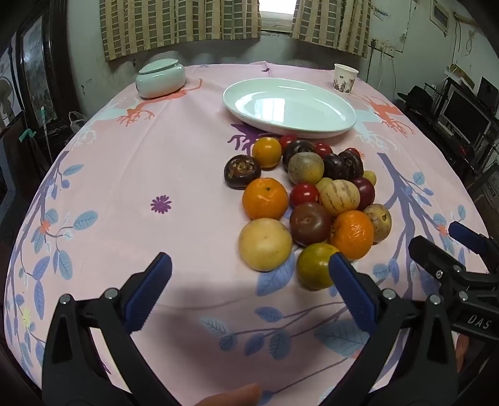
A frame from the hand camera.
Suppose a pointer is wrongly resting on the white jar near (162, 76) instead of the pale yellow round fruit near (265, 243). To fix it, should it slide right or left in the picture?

right

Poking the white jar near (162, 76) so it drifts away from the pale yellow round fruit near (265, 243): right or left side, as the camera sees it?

right

